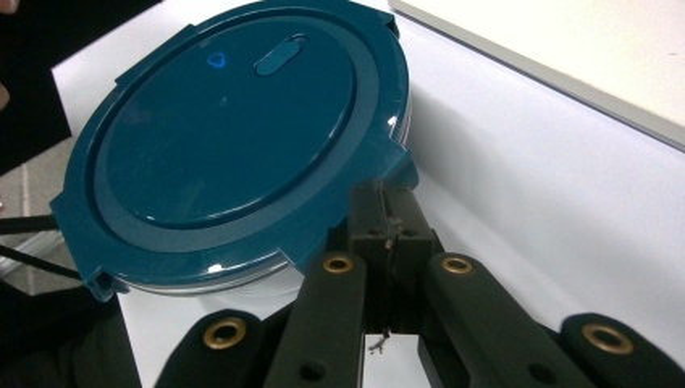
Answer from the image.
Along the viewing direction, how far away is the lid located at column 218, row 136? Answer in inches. 5.2 in
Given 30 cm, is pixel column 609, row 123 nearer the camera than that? yes
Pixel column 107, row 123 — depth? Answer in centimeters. 16.3 cm
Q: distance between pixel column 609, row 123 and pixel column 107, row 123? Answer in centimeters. 23.9 cm
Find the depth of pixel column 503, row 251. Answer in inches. 5.9 in
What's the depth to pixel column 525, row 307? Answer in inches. 5.4 in
